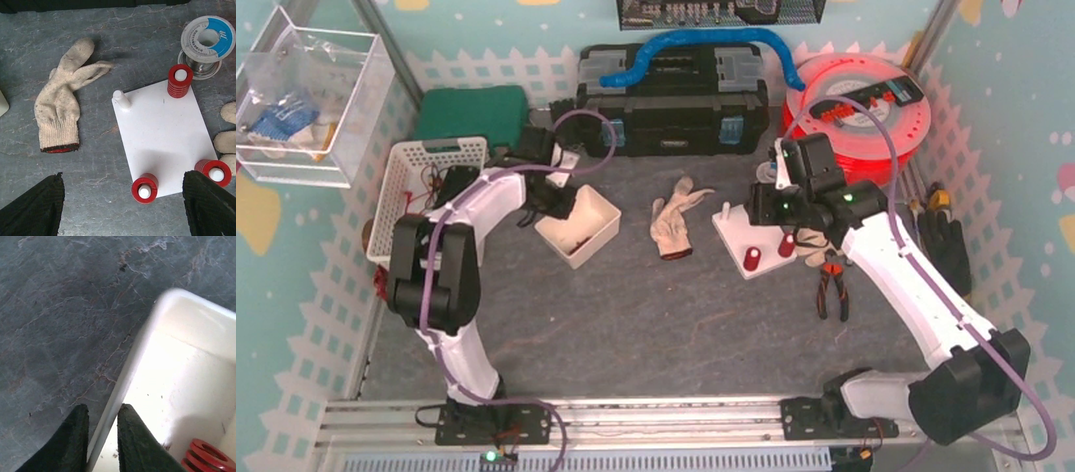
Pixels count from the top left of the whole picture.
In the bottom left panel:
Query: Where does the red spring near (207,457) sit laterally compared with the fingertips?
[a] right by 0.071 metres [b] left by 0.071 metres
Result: a
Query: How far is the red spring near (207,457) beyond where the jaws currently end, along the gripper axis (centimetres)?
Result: 1.9 centimetres
